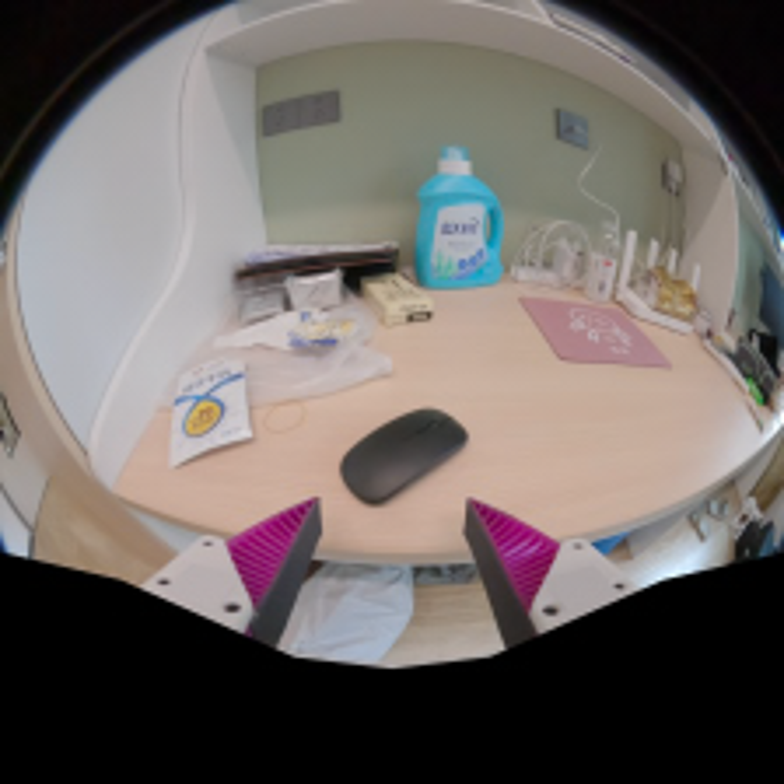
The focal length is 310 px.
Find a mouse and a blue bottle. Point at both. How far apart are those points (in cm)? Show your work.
Mouse: at (407, 446), depth ≈ 24.0 cm
Blue bottle: at (460, 222), depth ≈ 46.2 cm
Gap in the image plane ≈ 35.1 cm
Depth gap = 46.2 - 24.0 = 22.2 cm
Total distance = √(gap in the image plane² + depth gap²) = √(35.1² + 22.2²) = 41.5 cm
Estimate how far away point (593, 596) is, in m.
0.059
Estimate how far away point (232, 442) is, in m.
0.267
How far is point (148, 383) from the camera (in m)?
0.289
